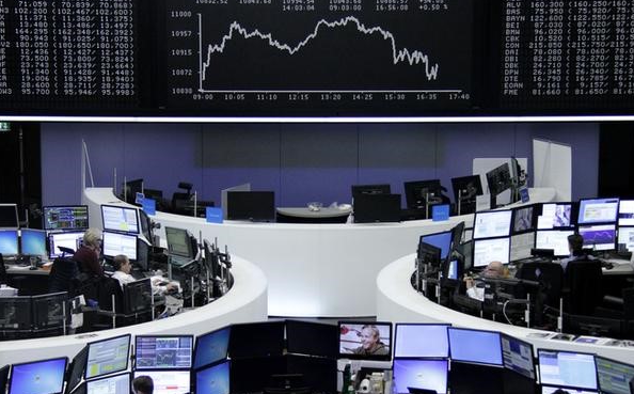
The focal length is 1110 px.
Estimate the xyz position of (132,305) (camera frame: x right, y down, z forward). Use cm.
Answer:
(-155, 91, 932)

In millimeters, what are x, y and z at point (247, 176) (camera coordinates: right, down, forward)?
(-1030, -299, 16352)

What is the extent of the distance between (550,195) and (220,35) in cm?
514

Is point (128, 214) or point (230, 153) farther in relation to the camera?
point (230, 153)

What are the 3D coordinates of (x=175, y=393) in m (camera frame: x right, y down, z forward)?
(-1.00, 1.39, 7.82)

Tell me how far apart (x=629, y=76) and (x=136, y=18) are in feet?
16.7

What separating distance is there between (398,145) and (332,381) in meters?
8.44

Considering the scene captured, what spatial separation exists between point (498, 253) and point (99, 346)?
527 centimetres

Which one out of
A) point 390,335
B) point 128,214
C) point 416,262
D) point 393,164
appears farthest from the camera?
point 393,164

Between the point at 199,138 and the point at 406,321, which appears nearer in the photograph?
the point at 406,321

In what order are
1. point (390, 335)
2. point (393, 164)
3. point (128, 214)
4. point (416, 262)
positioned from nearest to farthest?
point (390, 335), point (416, 262), point (128, 214), point (393, 164)

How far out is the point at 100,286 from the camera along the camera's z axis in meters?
9.99

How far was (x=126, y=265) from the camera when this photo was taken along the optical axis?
35.6 ft

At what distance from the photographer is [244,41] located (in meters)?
11.5

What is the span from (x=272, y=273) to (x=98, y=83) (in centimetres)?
284

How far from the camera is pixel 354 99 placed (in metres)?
11.6

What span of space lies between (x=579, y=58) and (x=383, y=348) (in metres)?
4.63

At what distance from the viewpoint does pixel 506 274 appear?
1031cm

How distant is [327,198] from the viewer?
16314mm

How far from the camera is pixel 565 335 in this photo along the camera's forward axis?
7983mm

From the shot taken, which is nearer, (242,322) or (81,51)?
(242,322)

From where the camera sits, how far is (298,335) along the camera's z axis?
829 centimetres

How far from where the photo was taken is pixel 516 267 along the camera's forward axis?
11.4 m
